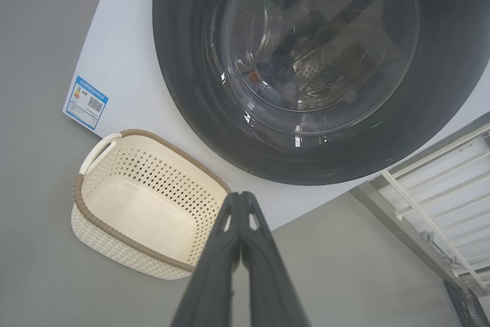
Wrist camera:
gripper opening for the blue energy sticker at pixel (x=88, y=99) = 6.8 cm
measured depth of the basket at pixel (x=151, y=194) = 56.3 cm
